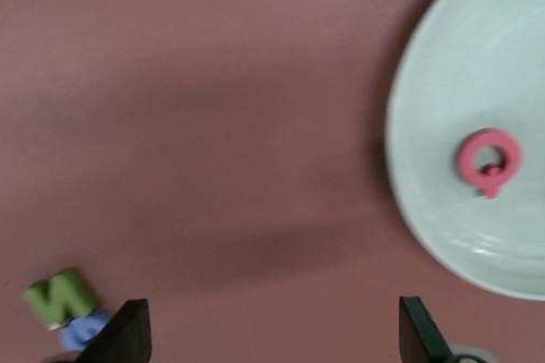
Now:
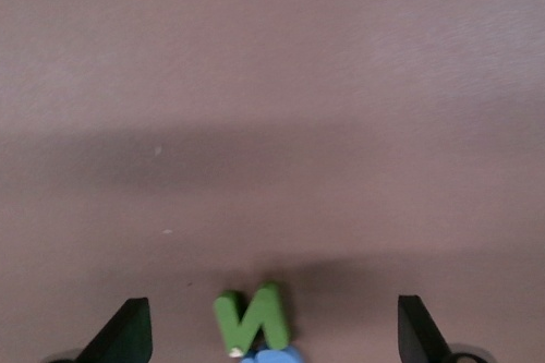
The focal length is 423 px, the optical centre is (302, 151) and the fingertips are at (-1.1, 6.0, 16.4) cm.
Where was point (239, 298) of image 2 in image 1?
[47, 285]
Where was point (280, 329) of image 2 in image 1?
[81, 301]
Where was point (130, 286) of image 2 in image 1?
out of view
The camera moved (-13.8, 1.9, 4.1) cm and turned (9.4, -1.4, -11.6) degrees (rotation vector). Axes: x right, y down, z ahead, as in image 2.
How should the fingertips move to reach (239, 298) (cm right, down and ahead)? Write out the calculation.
Match in image 1: (47, 285)
Lens distortion: small
Corrected for the turn = (47, 285) rotated by (-9.4, 1.4, 11.6) degrees = (17, 306)
Disparity in x = 17 − 239 = -222 px
Pixels from centre = 17 − 302 = -285 px
Depth = (focal length × move right − pixels from centre × move ahead) / disparity = (423 × (-13.8) − (-285) × 4.1) / (-222) = (-5837.4 − (-1168.5)) / (-222) = -4668.9 / (-222) = 21.0 cm
Right of the camera = (x − centre x) × depth / focal length = (239 − 302) × 21.0 / 423 = -3.1 cm
Down from the camera = (y − centre y) × depth / focal length = (298 − 151) × 21.0 / 423 = 7.3 cm
Offset = (right, down, depth) − fingertips = (-3.1, 7.3, 21.0) − (-1.1, 6.0, 16.4) = (-2.0, 1.3, 4.6) cm
Would the fingertips close on that exact spot? no
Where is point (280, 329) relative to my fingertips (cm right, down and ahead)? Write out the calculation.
Match in image 1: (81, 301)
Lens distortion: small
Corrected for the turn = (81, 301) rotated by (-9.4, 1.4, 11.6) degrees = (46, 331)
Disparity in x = 46 − 280 = -234 px
Pixels from centre = 46 − 302 = -256 px
Depth = (focal length × move right − pixels from centre × move ahead) / disparity = (423 × (-13.8) − (-256) × 4.1) / (-234) = (-5837.4 − (-1049.6)) / (-234) = -4787.8 / (-234) = 20.5 cm
Right of the camera = (x − centre x) × depth / focal length = (280 − 302) × 20.5 / 423 = -1.1 cm
Down from the camera = (y − centre y) × depth / focal length = (329 − 151) × 20.5 / 423 = 8.6 cm
Offset = (right, down, depth) − fingertips = (-1.1, 8.6, 20.5) − (-1.1, 6.0, 16.4) = (0.0, 2.6, 4.1) cm
Would the fingertips close on that exact spot? no
